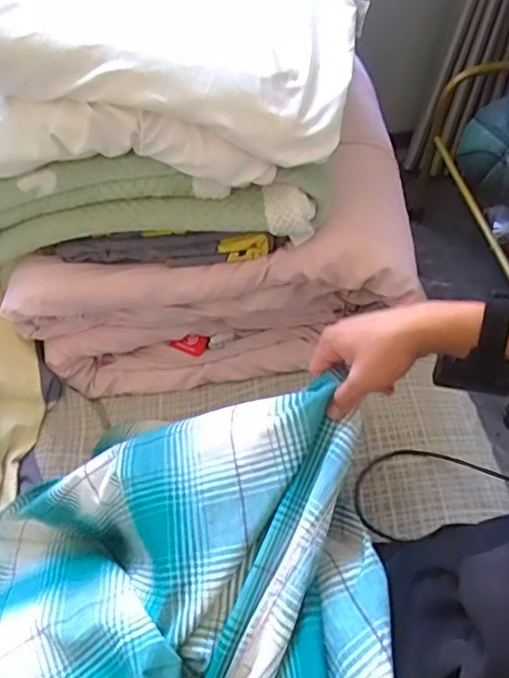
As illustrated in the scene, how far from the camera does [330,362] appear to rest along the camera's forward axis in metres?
0.542

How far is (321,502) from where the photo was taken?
1.646 feet

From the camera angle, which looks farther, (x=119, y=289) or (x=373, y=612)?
(x=119, y=289)

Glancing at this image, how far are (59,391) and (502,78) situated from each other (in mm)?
978

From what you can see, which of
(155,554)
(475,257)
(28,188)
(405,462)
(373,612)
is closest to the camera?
(373,612)

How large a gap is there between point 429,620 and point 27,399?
22.87 inches

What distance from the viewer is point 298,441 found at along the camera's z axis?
52.1 cm

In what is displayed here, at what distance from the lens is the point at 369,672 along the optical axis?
1.408 feet

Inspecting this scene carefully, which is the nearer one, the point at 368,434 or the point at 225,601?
the point at 225,601

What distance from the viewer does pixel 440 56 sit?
4.074 feet

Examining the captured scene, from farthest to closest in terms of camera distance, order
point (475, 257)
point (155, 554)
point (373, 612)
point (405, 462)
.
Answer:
point (475, 257) → point (405, 462) → point (155, 554) → point (373, 612)

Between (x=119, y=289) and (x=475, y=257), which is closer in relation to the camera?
(x=119, y=289)

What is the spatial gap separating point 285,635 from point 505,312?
313 mm

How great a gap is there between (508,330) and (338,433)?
0.173 m

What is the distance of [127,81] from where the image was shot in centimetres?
54.4

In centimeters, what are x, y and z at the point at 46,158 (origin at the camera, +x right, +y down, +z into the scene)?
(-23.2, -20.1, 61.7)

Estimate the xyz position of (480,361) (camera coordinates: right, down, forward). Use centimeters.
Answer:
(18.7, 1.8, 48.4)

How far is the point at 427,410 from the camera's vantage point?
0.762 meters

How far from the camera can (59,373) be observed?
776 millimetres

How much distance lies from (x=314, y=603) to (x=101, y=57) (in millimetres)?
540

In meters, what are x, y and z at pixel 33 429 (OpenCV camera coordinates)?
(-0.304, 0.124, 0.772)

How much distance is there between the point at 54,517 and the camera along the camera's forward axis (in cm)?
64.3

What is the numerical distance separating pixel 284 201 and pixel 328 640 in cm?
41.9
